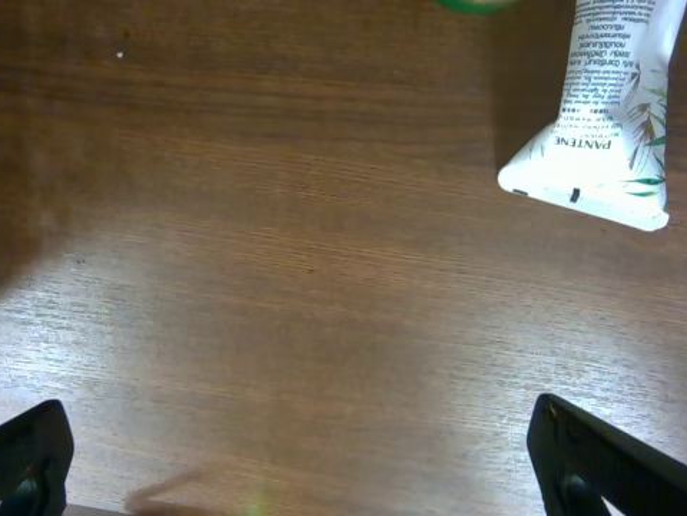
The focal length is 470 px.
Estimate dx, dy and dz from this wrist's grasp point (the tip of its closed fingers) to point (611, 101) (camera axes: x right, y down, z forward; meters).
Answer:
(0.119, -0.099, 0.106)

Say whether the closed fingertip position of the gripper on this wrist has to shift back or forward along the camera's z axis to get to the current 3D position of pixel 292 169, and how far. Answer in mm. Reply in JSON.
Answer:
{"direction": "forward", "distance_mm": 166}

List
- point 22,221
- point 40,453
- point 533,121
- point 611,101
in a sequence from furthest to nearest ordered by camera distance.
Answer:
point 22,221, point 533,121, point 611,101, point 40,453

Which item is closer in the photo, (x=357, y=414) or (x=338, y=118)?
(x=338, y=118)

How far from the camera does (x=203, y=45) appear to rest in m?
0.241

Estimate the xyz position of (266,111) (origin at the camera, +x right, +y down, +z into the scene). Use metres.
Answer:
(-0.042, -0.080, 0.251)

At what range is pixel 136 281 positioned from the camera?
284mm

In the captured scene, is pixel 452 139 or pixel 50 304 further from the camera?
pixel 50 304

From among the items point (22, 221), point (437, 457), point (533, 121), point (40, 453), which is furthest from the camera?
point (437, 457)

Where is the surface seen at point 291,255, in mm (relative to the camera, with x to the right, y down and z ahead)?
(-32, -1, 277)

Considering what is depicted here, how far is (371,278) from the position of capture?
0.281 meters

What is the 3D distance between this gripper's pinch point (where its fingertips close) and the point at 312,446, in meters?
0.245

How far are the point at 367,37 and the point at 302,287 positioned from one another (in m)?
0.143

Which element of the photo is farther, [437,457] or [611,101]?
[437,457]

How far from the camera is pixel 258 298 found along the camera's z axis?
286 millimetres

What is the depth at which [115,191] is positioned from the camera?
0.265 m

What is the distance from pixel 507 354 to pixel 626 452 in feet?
0.758

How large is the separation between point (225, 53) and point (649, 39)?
0.192m

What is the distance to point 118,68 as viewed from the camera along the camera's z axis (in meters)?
0.244

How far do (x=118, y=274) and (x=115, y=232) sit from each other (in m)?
0.027

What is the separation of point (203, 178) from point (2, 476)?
20.9cm

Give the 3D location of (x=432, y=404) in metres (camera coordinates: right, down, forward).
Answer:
(0.057, 0.095, 0.307)

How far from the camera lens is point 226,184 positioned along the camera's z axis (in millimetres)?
264

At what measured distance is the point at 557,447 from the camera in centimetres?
8.5

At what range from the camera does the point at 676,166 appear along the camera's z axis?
25.8cm

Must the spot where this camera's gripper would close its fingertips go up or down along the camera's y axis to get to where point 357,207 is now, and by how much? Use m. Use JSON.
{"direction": "up", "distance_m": 0.063}

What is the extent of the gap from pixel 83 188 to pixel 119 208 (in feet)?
0.079
